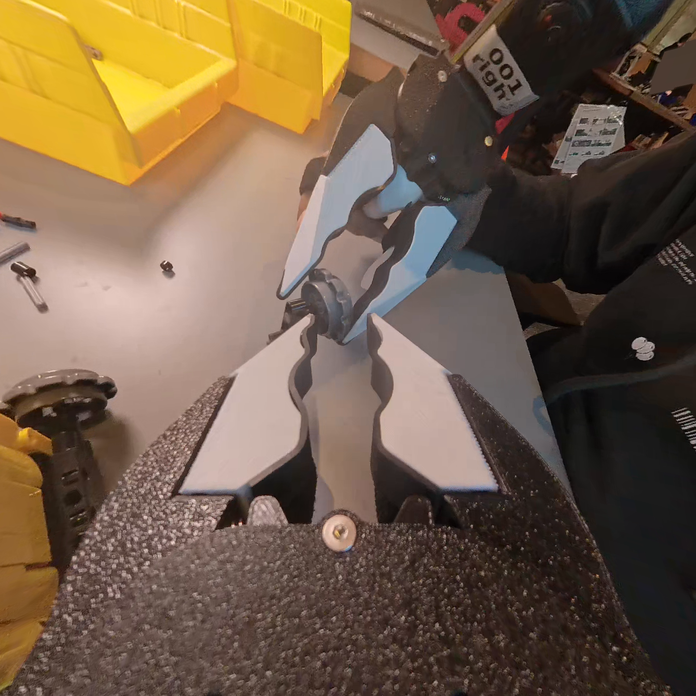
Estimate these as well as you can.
Prompt: Which of the point at [508, 349] and the point at [240, 437] is the camera farther from?
[A] the point at [240, 437]
[B] the point at [508, 349]
Response: B

Prompt: Which of the point at [573, 42] and the point at [265, 482] is the camera farther from?
[A] the point at [265, 482]
[B] the point at [573, 42]
Response: B

Prompt: Which of the point at [216, 524] and the point at [37, 304] is the camera farther from?
[A] the point at [216, 524]
[B] the point at [37, 304]
Response: B

Prompt: camera to the point at [71, 309] distance pls
[A] 179 mm
[B] 389 mm
[C] 845 mm
Response: A

Prompt: I want to know how far the point at [71, 309] is from the point at [37, 304].
Response: 15 mm

Prompt: What's the straight distance from the point at [573, 42] over to the point at [240, 437]?
[A] 189 mm
[B] 126 mm
[C] 426 mm
[D] 284 mm
Response: A

Prompt: What's the distance between the point at [508, 349] and the point at [216, 524]?
[A] 300 mm
[B] 462 mm
[C] 195 mm
Response: A

